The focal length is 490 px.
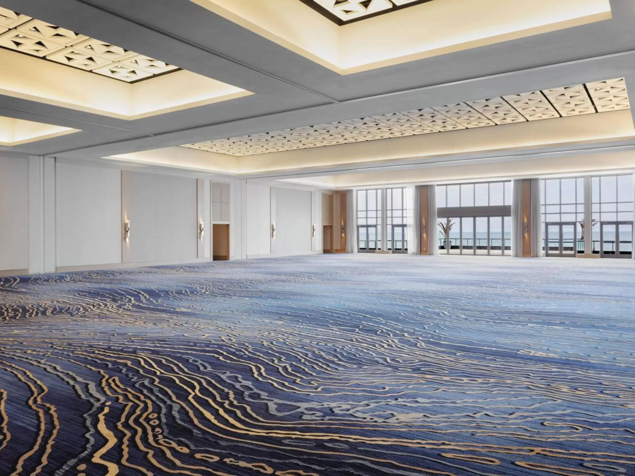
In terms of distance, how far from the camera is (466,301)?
9.26 meters

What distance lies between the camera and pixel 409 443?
3.09m

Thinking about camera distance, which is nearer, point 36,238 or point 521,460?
point 521,460

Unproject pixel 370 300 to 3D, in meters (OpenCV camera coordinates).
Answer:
(1.03, 1.22, 9.55)

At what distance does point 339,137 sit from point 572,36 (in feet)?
40.0

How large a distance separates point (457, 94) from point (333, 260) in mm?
15135

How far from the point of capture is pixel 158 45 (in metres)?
7.30

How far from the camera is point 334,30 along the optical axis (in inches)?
346

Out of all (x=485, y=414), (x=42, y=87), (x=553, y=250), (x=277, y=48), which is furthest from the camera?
(x=553, y=250)

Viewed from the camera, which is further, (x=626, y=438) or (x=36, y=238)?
(x=36, y=238)

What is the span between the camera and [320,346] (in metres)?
5.78

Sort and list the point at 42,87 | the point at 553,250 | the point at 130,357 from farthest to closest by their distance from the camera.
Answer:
the point at 553,250 → the point at 42,87 → the point at 130,357

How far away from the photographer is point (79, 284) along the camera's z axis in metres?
13.2

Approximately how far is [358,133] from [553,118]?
6.47 m

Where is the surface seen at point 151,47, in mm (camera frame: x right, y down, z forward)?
(-2476, -2844, 7440)

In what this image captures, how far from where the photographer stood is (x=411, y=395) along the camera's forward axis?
4.02 m

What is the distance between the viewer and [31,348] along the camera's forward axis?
18.9ft

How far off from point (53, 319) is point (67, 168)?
12.4 metres

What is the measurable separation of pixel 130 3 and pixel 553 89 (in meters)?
9.19

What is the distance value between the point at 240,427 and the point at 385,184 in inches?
1015

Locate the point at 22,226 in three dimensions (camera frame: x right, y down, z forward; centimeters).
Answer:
(-1010, -40, 1718)

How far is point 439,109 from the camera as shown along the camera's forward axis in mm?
14138

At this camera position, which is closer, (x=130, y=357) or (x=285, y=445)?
(x=285, y=445)
